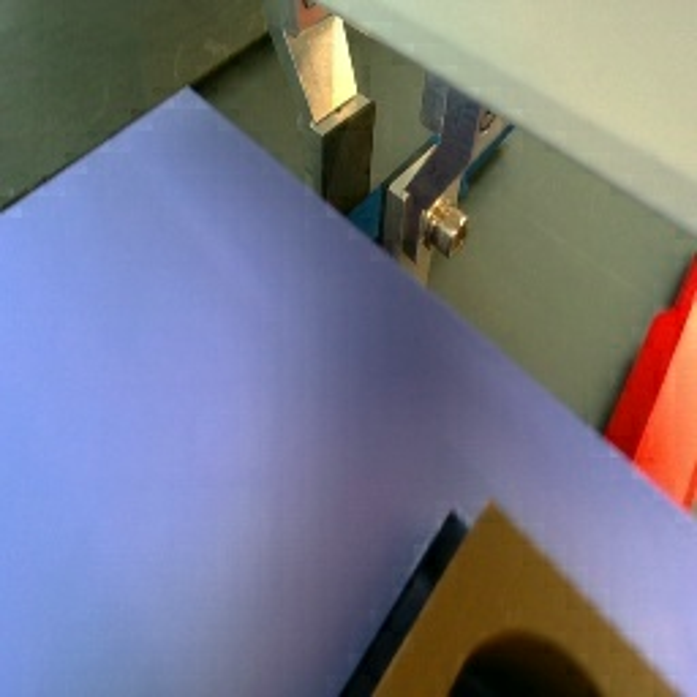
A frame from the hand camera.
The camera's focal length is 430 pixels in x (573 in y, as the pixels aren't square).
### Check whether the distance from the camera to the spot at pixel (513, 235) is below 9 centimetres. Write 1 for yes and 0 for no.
0

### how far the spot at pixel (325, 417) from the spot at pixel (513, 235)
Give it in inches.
4.8

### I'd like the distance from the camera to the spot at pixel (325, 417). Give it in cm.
6.8

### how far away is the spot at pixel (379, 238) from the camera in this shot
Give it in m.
0.138

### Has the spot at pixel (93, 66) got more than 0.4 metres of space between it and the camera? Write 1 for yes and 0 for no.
0

